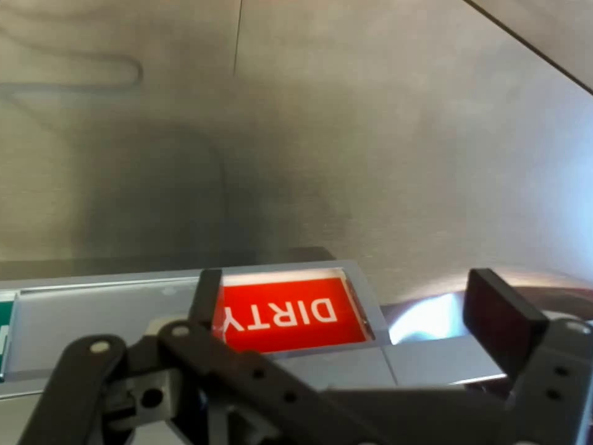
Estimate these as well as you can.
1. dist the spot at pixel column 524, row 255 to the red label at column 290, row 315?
161 mm
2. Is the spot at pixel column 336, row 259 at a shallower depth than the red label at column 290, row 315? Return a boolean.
False
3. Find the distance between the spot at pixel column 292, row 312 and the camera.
204 mm
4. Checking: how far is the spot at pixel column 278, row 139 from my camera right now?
310 mm
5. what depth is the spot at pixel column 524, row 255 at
282 mm
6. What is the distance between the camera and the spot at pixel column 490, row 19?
644 mm
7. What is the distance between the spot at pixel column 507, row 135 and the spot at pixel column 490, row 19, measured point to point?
333 mm
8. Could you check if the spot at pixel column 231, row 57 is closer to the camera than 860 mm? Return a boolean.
True
